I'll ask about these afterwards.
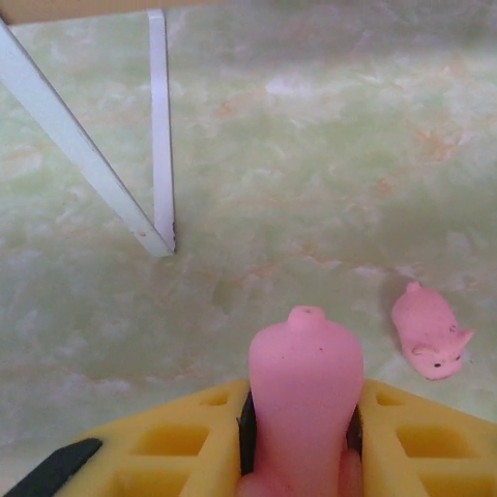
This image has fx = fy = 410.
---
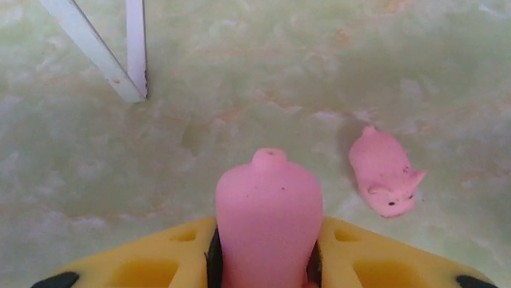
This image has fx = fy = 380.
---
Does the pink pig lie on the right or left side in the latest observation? right
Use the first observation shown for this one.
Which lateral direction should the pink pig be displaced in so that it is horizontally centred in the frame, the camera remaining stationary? left
